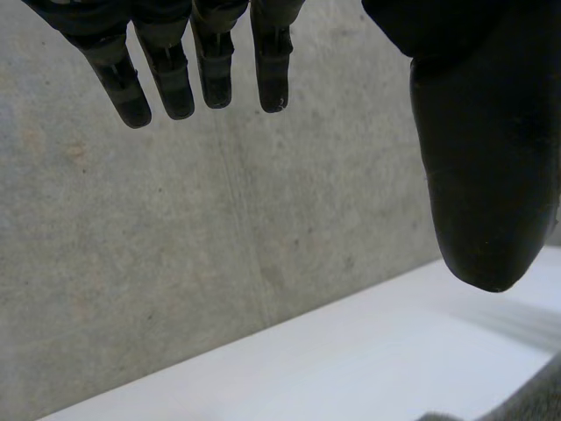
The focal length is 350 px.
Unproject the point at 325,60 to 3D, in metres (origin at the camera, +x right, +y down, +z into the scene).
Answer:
(0.094, -0.323, 0.727)

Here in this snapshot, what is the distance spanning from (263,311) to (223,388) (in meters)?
0.180

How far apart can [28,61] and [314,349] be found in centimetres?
66.4

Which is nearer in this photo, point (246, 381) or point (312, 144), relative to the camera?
point (246, 381)

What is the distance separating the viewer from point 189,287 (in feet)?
2.092

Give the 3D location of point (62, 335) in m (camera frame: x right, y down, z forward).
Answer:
(-0.361, 0.202, 0.564)

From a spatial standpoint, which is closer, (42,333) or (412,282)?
(42,333)

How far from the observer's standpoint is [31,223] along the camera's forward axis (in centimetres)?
54.3

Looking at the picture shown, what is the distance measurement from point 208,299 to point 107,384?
219 millimetres

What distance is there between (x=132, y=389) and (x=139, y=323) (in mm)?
108

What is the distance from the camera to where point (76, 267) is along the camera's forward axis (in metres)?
0.568

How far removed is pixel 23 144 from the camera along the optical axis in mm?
535

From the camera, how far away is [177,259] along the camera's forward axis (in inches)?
24.71

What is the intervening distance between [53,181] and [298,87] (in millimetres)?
478

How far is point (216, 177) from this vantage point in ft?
2.131

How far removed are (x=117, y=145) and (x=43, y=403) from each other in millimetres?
440

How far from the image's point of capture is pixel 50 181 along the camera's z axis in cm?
55.0

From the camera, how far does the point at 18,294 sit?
0.540m

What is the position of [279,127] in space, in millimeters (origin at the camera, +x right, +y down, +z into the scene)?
(-4, -173, 693)

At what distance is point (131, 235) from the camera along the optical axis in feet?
1.959
